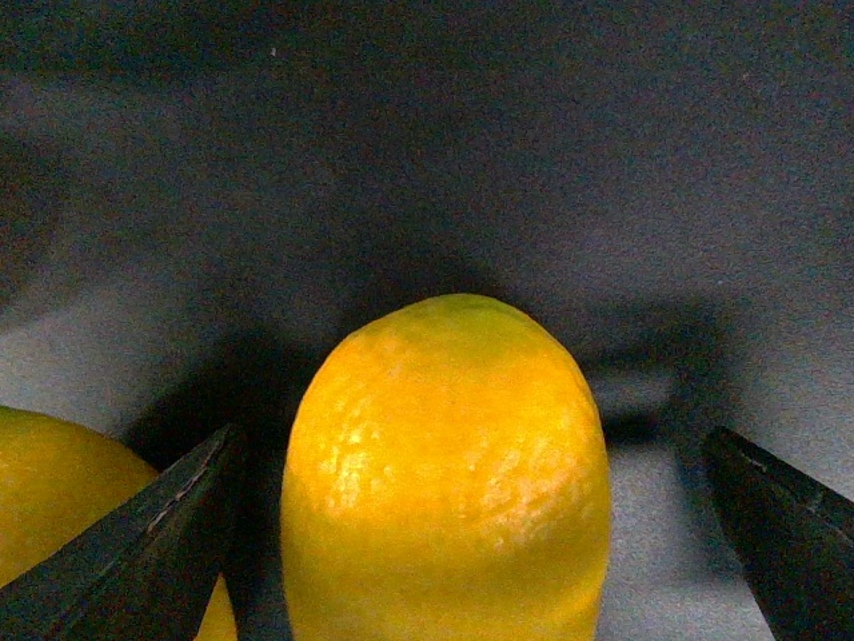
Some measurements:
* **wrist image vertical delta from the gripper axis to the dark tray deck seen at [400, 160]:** Up 0.042 metres.
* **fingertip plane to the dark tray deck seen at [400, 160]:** 0.046 metres.
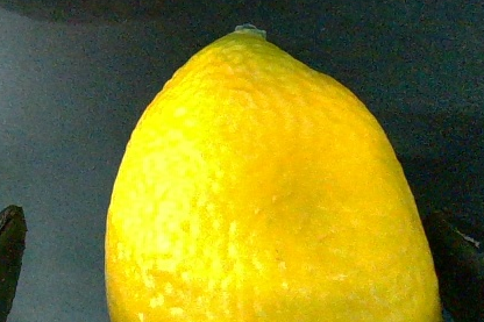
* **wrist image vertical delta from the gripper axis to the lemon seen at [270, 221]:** Up 0.022 metres.
